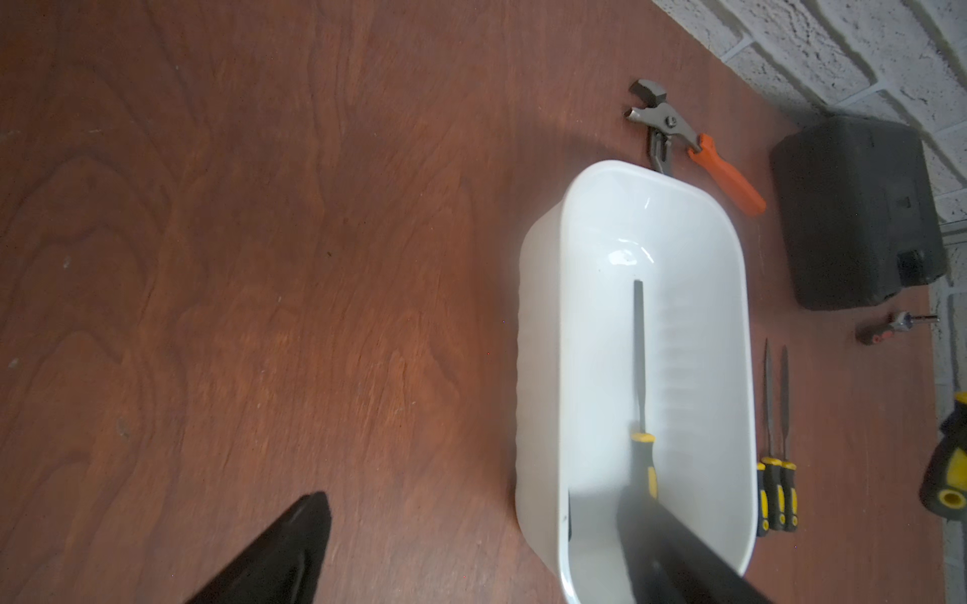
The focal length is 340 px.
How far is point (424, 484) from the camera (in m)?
0.20
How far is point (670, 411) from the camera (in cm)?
27.4
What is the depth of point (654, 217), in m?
0.26
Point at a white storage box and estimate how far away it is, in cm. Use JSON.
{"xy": [632, 225], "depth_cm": 27.2}
